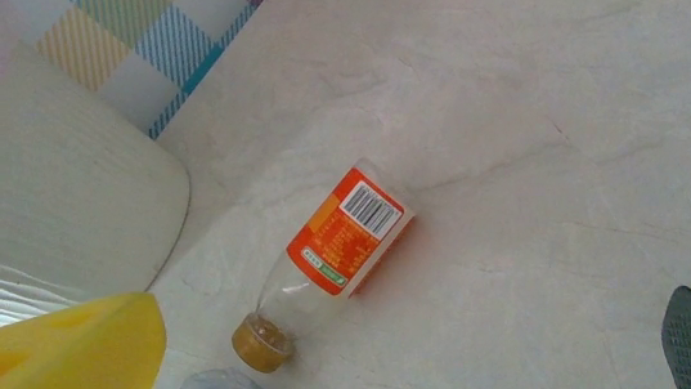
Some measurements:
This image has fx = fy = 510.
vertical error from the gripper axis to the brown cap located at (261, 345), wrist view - 214 millimeters down.
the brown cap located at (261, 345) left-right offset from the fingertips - 100 millimeters to the left.
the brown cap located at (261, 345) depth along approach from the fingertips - 173 millimeters.
